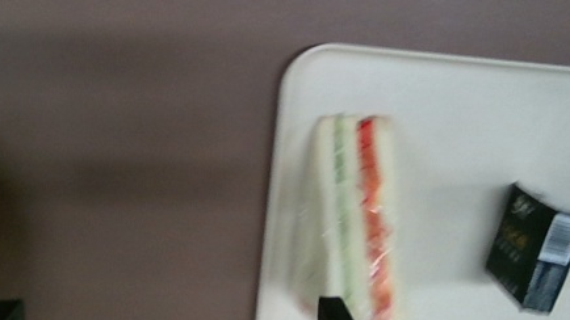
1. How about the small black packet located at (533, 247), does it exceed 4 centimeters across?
yep
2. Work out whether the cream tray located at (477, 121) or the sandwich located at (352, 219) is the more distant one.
The cream tray, it's more distant.
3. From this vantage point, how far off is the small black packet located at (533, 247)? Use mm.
Looks like 341 millimeters.
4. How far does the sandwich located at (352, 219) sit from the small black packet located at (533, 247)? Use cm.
~13.1 centimeters
